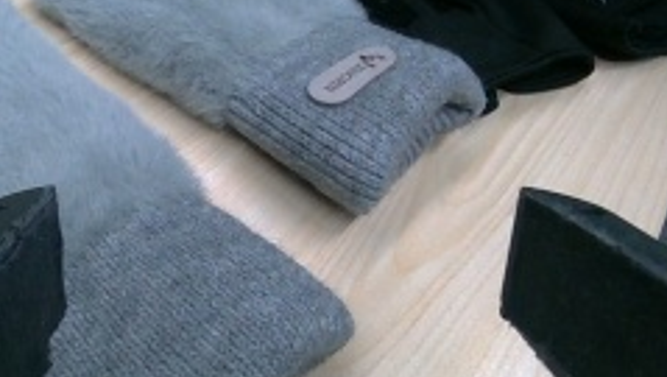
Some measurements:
depth at the spot at [135, 180] (cm): 17
the spot at [495, 79] distance from lens (cm): 26
range the spot at [433, 241] to the spot at [542, 18] (cm): 14
depth at the spot at [542, 18] (cm): 29
the spot at [202, 104] depth value (cm): 22
